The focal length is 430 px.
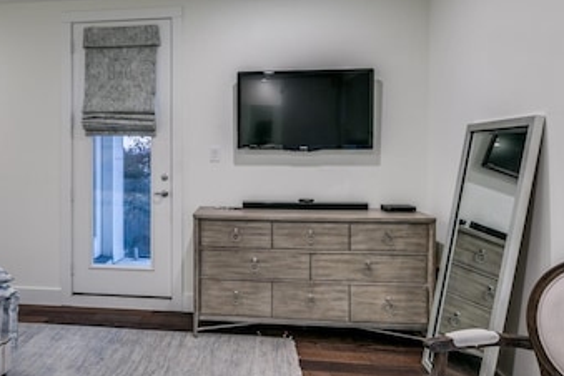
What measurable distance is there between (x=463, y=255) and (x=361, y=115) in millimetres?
1186

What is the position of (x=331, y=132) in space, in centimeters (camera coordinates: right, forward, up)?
(34, 335, 43)

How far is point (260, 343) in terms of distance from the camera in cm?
304

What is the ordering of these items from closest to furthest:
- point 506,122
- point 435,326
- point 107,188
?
1. point 506,122
2. point 435,326
3. point 107,188

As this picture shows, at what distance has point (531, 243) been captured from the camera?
2.31 m

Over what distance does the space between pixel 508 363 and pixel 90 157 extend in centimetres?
304

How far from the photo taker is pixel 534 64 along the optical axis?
221 cm

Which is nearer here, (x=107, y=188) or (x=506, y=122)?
(x=506, y=122)

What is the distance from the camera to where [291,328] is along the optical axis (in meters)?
3.34

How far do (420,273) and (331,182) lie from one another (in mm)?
866

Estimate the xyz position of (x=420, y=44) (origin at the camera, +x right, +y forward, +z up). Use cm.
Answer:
(99, 345, 110)

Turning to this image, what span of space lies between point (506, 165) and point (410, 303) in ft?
3.88

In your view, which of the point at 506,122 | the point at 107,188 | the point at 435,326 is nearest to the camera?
the point at 506,122

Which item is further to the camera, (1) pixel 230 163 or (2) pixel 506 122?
(1) pixel 230 163

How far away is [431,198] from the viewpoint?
3.48 metres

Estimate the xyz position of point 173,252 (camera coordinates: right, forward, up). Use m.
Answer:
(-0.90, 3.46, -0.52)

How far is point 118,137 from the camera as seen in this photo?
3.38 metres

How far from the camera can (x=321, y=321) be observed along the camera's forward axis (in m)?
3.11

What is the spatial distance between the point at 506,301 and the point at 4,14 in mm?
3993

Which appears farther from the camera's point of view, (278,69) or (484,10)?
(278,69)

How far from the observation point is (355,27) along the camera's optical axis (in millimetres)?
3399

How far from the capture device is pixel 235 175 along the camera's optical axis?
3440 mm

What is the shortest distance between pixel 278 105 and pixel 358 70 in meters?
0.63
